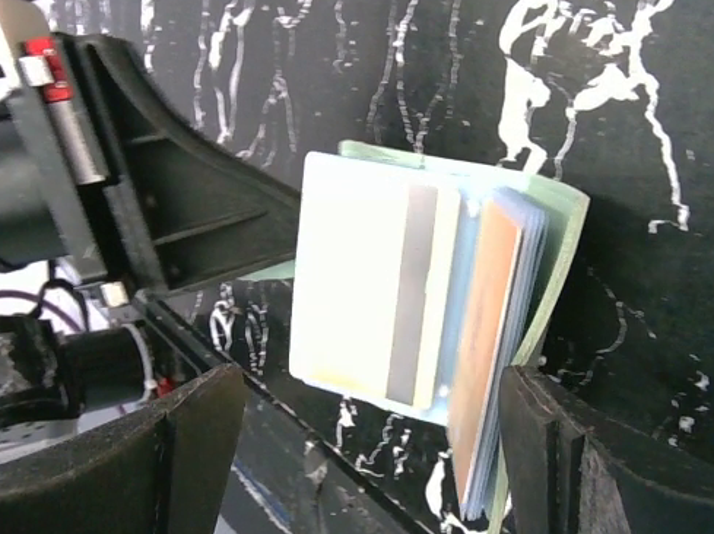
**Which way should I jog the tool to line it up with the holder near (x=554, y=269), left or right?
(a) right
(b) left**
a

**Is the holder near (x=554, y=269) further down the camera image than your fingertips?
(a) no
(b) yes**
a

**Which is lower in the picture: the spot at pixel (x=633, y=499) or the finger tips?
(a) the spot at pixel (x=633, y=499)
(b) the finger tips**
a

